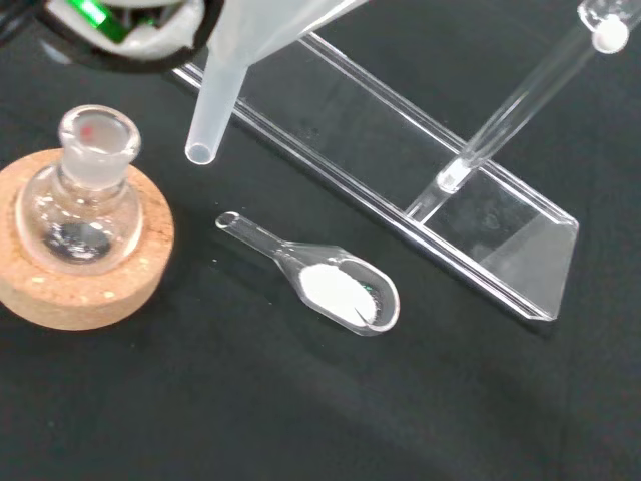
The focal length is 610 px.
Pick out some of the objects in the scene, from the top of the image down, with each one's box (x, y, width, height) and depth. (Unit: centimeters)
clear acrylic stand: [234, 34, 345, 287]; 40.2 cm
round-bottom glass flask: [15, 105, 128, 170]; 25.0 cm
glass weighing scoop: [215, 212, 185, 124]; 32.2 cm
white powder: [299, 264, 78, 62]; 32.2 cm

